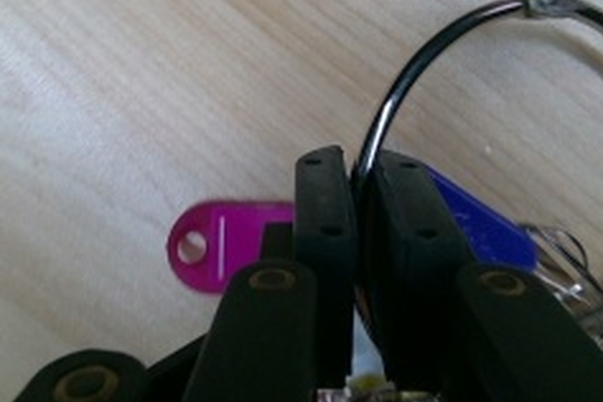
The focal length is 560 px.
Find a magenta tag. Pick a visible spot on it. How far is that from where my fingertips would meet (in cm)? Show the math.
Where the fingertips would meet: at (353, 207), depth ≈ 11.2 cm
Magenta tag: at (214, 237), depth ≈ 13.0 cm
Forward = object depth - fingertip depth = 13.0 - 11.2 = 1.8 cm
Right of the fingertips ≈ -3.1 cm
Down from the fingertips ≈ 0.8 cm
Straight-line distance = √(forward² + right² + down²) = √(1.8² + (-3.1)² + 0.8²) = 3.7 cm
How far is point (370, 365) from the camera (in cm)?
13.2
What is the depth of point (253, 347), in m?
0.060
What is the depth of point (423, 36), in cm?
12.8
